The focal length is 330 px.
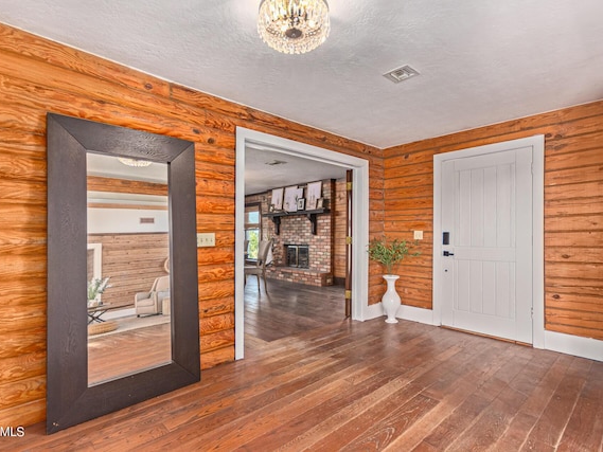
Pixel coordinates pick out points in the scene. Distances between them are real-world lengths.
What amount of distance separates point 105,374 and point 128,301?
0.49m

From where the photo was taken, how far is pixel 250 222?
32.0 feet

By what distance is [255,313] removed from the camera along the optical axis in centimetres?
473

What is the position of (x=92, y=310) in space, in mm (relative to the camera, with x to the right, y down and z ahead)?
(-1360, 551, 2110)

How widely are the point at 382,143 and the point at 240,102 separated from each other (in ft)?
7.26

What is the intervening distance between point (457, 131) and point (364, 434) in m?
3.42

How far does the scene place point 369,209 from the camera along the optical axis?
14.7 feet

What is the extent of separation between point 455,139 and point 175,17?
3.35 metres

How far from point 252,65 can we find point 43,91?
4.40ft

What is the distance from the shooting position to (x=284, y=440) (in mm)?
1863

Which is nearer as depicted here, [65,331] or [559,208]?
[65,331]

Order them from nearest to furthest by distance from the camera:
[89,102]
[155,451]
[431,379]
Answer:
[155,451] < [89,102] < [431,379]

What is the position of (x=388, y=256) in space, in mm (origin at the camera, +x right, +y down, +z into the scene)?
(1120, 398, 4351)

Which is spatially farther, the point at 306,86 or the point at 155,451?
the point at 306,86

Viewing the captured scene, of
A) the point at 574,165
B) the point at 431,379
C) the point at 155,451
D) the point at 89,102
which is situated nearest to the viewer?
the point at 155,451

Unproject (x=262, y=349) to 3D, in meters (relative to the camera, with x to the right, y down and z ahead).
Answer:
(-0.39, 1.22, 3.27)

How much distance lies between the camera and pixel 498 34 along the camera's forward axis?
6.64 ft

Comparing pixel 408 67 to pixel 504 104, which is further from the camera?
pixel 504 104

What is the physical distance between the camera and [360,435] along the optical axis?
1926 mm

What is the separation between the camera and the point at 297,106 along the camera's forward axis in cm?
314

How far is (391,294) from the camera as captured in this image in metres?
4.35

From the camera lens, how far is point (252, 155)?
5100mm

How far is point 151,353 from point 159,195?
3.78 feet
